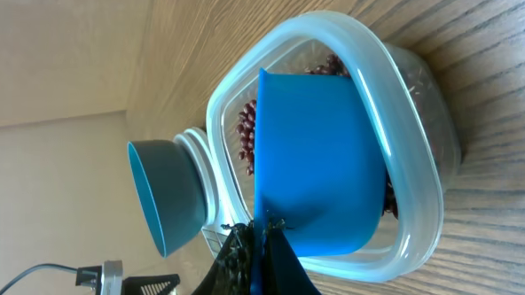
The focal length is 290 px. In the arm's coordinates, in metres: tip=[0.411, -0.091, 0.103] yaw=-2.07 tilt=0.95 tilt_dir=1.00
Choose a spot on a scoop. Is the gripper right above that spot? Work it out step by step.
Scoop: at (316, 162)
Going straight down, the gripper lands at: (297, 223)
Gap right in the picture ~ -0.002 m
Gap up in the picture ~ 0.021 m
Picture right, in the arm's axes = (cos(yaw), sin(yaw)) = (cos(-2.07), sin(-2.07)) = (-0.479, -0.878)
Picture up, in the arm's axes = (-sin(yaw), cos(yaw)) = (0.878, -0.479)
Move = gap right * picture right + gap up * picture up = -0.002 * (-0.479, -0.878) + 0.021 * (0.878, -0.479) = (0.019, -0.008) m
Target = tip + move = (0.411, -0.091) + (0.019, -0.008) = (0.430, -0.099) m
Length of the move = sqrt(0.019**2 + (-0.008)**2) = 0.021 m
Lined up (within 0.02 m)? 0.021 >= 0.02, so no
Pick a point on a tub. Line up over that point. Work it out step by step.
Tub: at (409, 153)
Going straight down, the gripper lands at: (297, 223)
Gap right in the picture ~ 0.021 m
Gap up in the picture ~ 0.028 m
Picture right, in the arm's axes = (cos(yaw), sin(yaw)) = (cos(-2.07), sin(-2.07)) = (-0.479, -0.878)
Picture up, in the arm's axes = (-sin(yaw), cos(yaw)) = (0.878, -0.479)
Move = gap right * picture right + gap up * picture up = 0.021 * (-0.479, -0.878) + 0.028 * (0.878, -0.479) = (0.015, -0.032) m
Target = tip + move = (0.411, -0.091) + (0.015, -0.032) = (0.426, -0.123) m
Length of the move = sqrt(0.015**2 + (-0.032)**2) = 0.035 m
Lined up before moving (within 0.02 m)? 0.035 >= 0.02, so no
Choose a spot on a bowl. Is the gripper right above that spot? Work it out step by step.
Bowl: at (165, 197)
Going straight down, the gripper lands at: (297, 223)
Gap right in the picture ~ -0.236 m
Gap up in the picture ~ -0.124 m (measured in the arm's xy plane; from this camera angle, the point appears above the landing spot)
Picture right, in the arm's axes = (cos(yaw), sin(yaw)) = (cos(-2.07), sin(-2.07)) = (-0.479, -0.878)
Picture up, in the arm's axes = (-sin(yaw), cos(yaw)) = (0.878, -0.479)
Move = gap right * picture right + gap up * picture up = -0.236 * (-0.479, -0.878) + (-0.124) * (0.878, -0.479) = (0.004, 0.267) m
Target = tip + move = (0.411, -0.091) + (0.004, 0.267) = (0.415, 0.176) m
Length of the move = sqrt(0.004**2 + 0.267**2) = 0.267 m
Lined up (within 0.02 m)? 0.267 >= 0.02, so no
